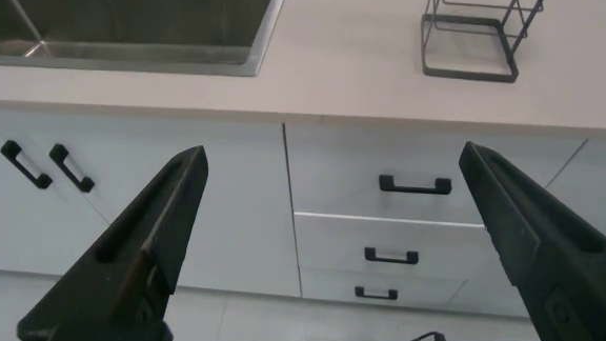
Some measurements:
straight-line distance point column 317, row 263 to the white cabinet drawers at column 412, row 225 - 9.4 inches
distance point column 113, row 98 to point column 340, row 177 - 12.1 inches
point column 15, row 6 camera depth - 31.0 inches
